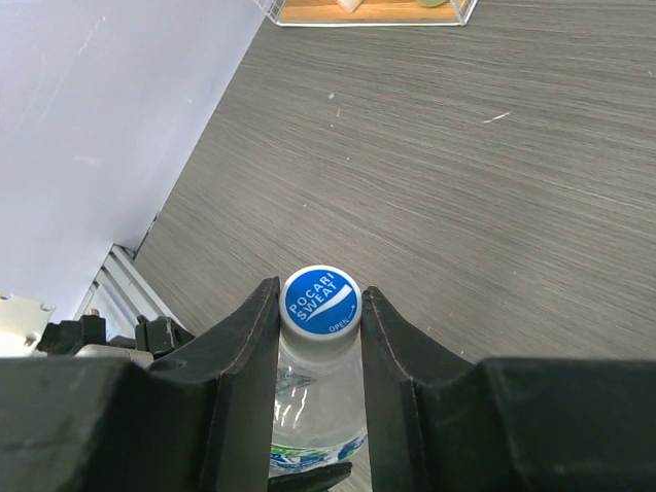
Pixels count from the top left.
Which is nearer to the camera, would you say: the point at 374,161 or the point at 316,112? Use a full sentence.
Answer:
Looking at the point at 374,161 and the point at 316,112, what sits nearer the lens is the point at 374,161.
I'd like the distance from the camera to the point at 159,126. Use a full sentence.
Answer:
The distance between the lens and the point at 159,126 is 644 millimetres.
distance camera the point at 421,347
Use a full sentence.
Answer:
The point at 421,347 sits 88 millimetres from the camera.
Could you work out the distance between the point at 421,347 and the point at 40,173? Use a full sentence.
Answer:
As the crow flies, the point at 421,347 to the point at 40,173 is 659 millimetres.
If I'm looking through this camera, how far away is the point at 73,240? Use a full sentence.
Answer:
The z-distance from the camera to the point at 73,240 is 642 millimetres.
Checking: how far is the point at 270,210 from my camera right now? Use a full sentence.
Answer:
The point at 270,210 appears at a camera distance of 499 millimetres.
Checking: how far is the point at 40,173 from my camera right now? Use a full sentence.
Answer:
The point at 40,173 lies at roughly 570 millimetres from the camera.
